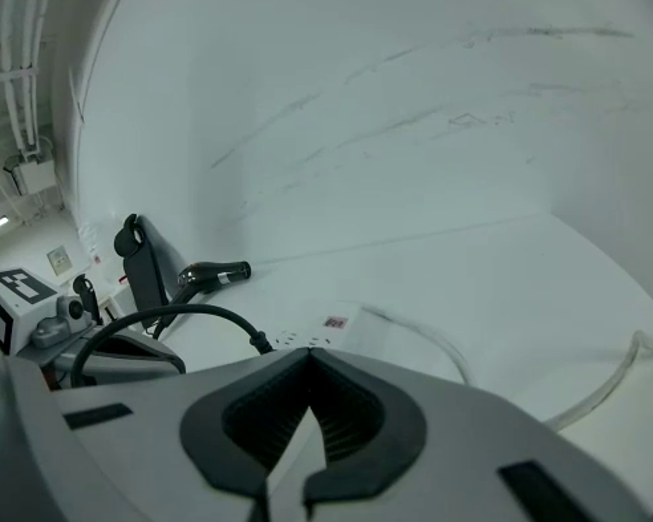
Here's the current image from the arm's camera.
1. Who's closer to the camera, pixel 319,133 or the walls @ 424,77? Reply in plain English.
The walls @ 424,77, by the look of it.
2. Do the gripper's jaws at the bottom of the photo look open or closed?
Slightly open
3. What depth would a depth sensor at the camera report for pixel 195,133? No need to be exact. Reply in plain English.
It's about 16 inches away.
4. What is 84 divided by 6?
It's 14
5. camera to pixel 381,331 distance pls
No need to be exact. Reply in plain English.
8 inches, roughly.
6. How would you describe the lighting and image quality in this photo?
The scene is lit well enough to see, with a cool greenish tint, slight softness and wide-angle distortion.
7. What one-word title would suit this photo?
Workspace
